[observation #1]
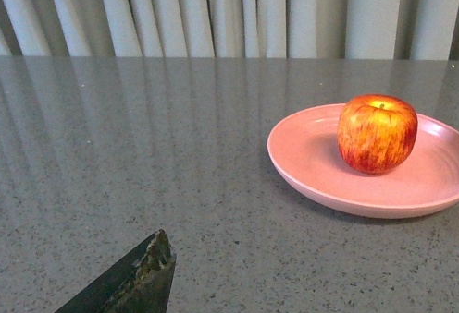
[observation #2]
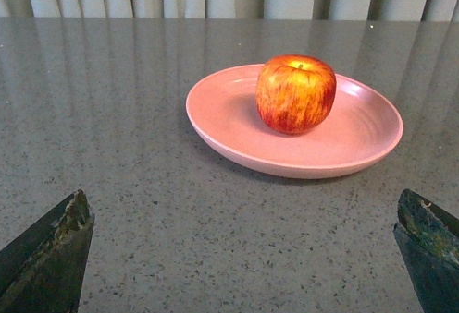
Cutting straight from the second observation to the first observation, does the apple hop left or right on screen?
right

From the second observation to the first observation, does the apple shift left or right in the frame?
right

